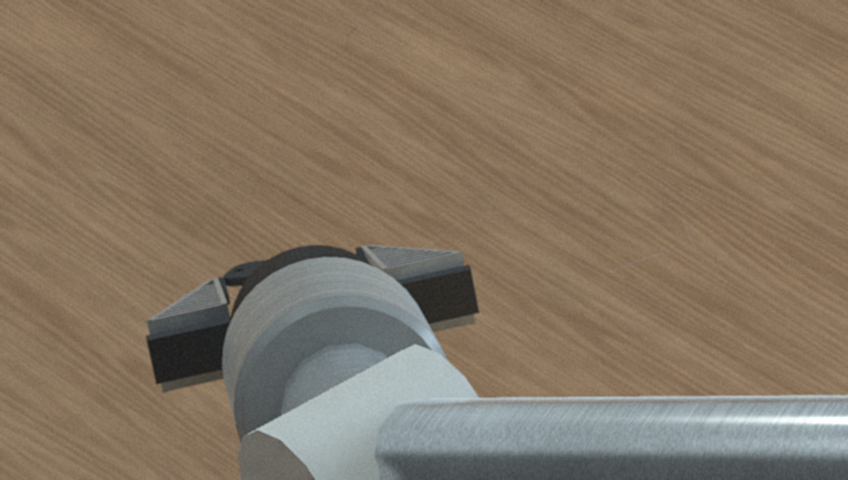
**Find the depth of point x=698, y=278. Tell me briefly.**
Looks like 1.61 m.

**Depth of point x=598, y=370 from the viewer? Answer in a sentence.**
The depth is 1.56 m.

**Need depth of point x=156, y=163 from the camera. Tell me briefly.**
1.67 m from the camera.

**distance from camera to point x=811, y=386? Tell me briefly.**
Somewhere near 1.55 m.

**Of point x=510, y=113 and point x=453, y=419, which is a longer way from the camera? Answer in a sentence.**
I think point x=510, y=113.

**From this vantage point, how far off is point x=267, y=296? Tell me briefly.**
Estimated at 0.96 m.

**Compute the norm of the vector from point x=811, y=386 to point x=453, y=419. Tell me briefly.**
0.76 m

